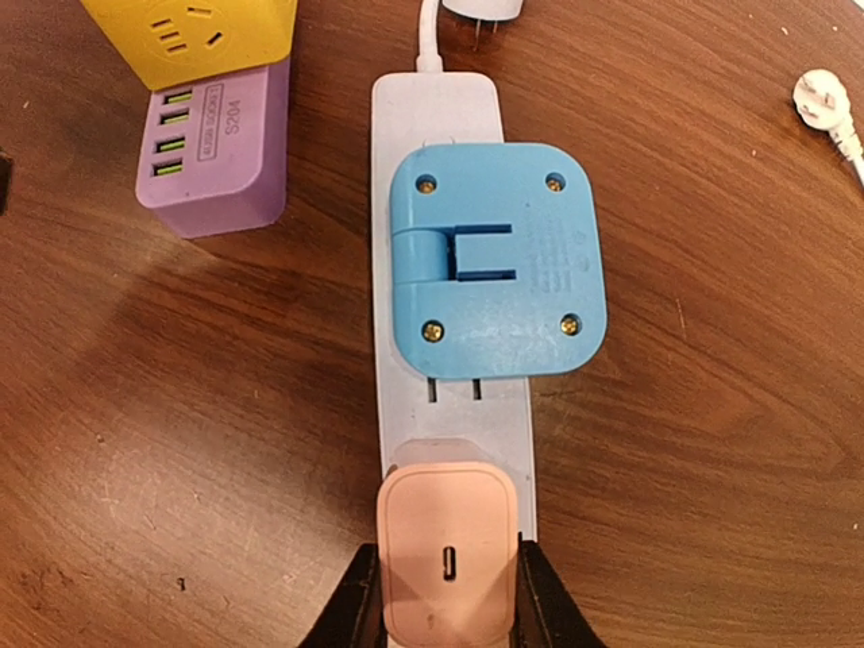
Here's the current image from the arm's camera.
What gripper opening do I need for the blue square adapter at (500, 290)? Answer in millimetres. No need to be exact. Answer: Around 56 mm.
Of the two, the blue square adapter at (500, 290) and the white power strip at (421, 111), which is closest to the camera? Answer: The blue square adapter.
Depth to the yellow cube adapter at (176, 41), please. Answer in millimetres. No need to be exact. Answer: Around 113 mm.
